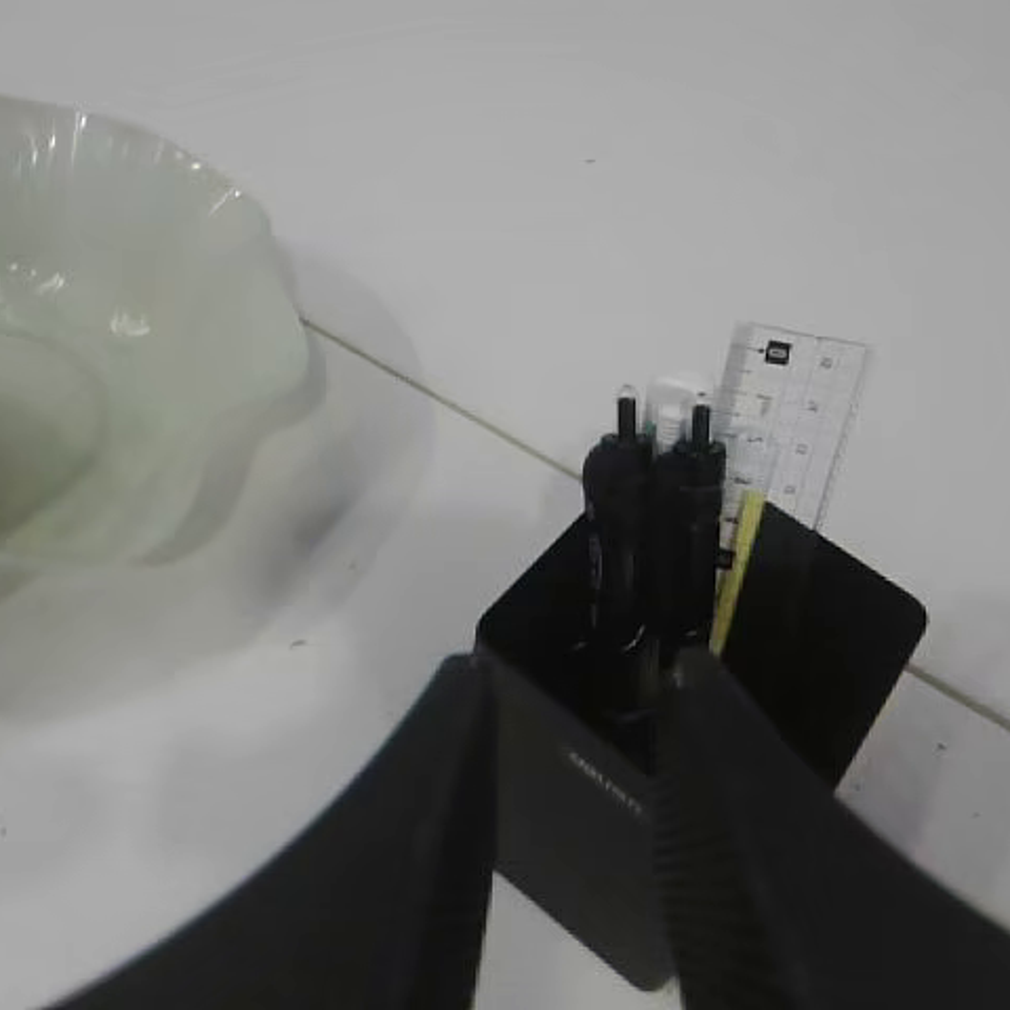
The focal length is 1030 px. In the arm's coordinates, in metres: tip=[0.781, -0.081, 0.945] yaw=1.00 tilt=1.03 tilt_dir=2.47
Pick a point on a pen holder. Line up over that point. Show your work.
Pen holder: at (575, 811)
Spot straight below the gripper: (455, 952)
Error right in the picture ≈ 0.020 m
Error up in the picture ≈ 0.017 m
Picture right, in the arm's axes = (cos(yaw), sin(yaw)) = (cos(1.00), sin(1.00)) = (0.540, 0.841)
Picture up, in the arm's axes = (-sin(yaw), cos(yaw)) = (-0.841, 0.540)
Move = error right · picture right + error up · picture up = 0.020 · (0.540, 0.841) + 0.017 · (-0.841, 0.540) = (-0.003, 0.026) m
New position = tip + move = (0.781, -0.081) + (-0.003, 0.026) = (0.778, -0.055) m
Distance to move = √((-0.003)² + 0.026²) = 0.026 m
Lined up before the move (within 0.02 m)? 0.026 ≥ 0.02, so no
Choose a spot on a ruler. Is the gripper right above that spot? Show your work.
Ruler: at (790, 421)
Spot straight below the gripper: (455, 952)
Error right in the picture ≈ 0.060 m
Error up in the picture ≈ 0.087 m
Picture right, in the arm's axes = (cos(yaw), sin(yaw)) = (cos(1.00), sin(1.00)) = (0.540, 0.841)
Picture up, in the arm's axes = (-sin(yaw), cos(yaw)) = (-0.841, 0.540)
Move = error right · picture right + error up · picture up = 0.060 · (0.540, 0.841) + 0.087 · (-0.841, 0.540) = (-0.041, 0.097) m
New position = tip + move = (0.781, -0.081) + (-0.041, 0.097) = (0.740, 0.016) m
Distance to move = √((-0.041)² + 0.097²) = 0.105 m
Lined up (within 0.02 m)? 0.105 ≥ 0.02, so no
